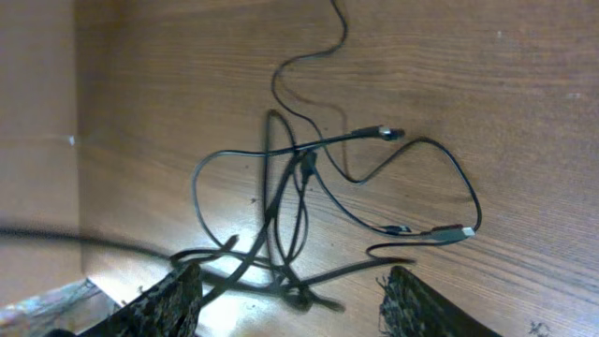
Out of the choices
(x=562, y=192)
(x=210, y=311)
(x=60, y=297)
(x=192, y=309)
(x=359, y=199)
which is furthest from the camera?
(x=60, y=297)

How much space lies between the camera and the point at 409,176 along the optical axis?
0.325 m

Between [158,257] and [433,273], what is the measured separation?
52.8 cm

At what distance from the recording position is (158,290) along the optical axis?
72mm

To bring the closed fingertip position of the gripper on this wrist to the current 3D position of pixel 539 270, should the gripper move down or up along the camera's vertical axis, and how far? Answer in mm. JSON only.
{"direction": "down", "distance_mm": 56}

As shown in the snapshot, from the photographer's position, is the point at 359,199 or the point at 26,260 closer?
the point at 359,199

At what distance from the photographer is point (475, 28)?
0.278 m

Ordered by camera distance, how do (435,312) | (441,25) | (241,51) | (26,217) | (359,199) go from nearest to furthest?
(435,312) → (441,25) → (359,199) → (241,51) → (26,217)

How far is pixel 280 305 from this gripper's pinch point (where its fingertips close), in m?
0.390

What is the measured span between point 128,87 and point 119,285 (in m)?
0.474

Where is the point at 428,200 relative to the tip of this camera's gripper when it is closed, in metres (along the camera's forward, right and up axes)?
(0.221, 0.137, 0.001)

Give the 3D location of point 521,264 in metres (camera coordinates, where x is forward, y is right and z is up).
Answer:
(0.275, 0.206, -0.088)

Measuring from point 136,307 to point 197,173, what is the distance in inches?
18.90

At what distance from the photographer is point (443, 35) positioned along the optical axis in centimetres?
29.4

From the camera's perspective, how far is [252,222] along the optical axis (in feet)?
1.516

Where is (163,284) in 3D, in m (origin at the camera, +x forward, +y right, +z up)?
(0.076, -0.033, -0.029)

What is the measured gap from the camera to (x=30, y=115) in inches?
27.78

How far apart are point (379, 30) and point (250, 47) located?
0.188 m

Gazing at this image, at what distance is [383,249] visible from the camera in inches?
13.74

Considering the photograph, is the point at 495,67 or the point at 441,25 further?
the point at 441,25

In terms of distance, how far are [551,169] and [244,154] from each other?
358 millimetres

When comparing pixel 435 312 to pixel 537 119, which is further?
pixel 537 119

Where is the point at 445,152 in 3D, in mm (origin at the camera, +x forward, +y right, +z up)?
(303, 148, 16)

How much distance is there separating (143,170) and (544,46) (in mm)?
648

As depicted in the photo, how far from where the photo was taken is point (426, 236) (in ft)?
1.052

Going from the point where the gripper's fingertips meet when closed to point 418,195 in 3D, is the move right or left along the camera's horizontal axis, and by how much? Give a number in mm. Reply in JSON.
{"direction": "right", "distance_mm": 129}

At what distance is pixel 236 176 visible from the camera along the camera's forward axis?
18.55 inches
